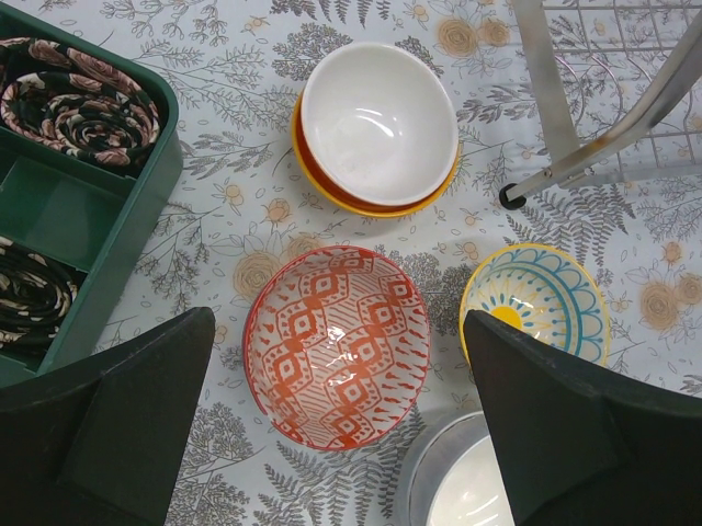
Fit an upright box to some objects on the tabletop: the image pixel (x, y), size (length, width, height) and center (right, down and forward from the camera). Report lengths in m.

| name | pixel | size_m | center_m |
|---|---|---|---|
| red patterned bowl | [336, 345] | [0.115, 0.110, 0.088] | [-0.012, 0.055, 0.290] |

